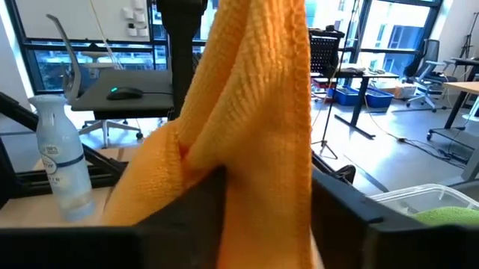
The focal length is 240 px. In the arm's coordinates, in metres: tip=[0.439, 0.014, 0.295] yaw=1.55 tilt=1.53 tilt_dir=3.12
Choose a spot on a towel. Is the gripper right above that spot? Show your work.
Towel: at (254, 112)
Spot straight below the gripper: (268, 176)
Gap right in the picture ≈ -0.009 m
Gap up in the picture ≈ -0.008 m (as if seen from straight overhead; perspective puts the point's pixel above the landing spot)
Picture right, in the arm's axes = (cos(yaw), sin(yaw)) = (cos(1.55), sin(1.55)) = (0.021, 1.000)
Picture up, in the arm's axes = (-sin(yaw), cos(yaw)) = (-1.000, 0.021)
Move = gap right × picture right + gap up × picture up = -0.009 × (0.021, 1.000) + (-0.008) × (-1.000, 0.021) = (0.008, -0.009) m
New position = tip + move = (0.439, 0.014) + (0.008, -0.009) = (0.447, 0.005) m
Length of the move = √(0.008² + (-0.009)²) = 0.012 m
Lined up (within 0.02 m)? 0.012 < 0.02, so yes
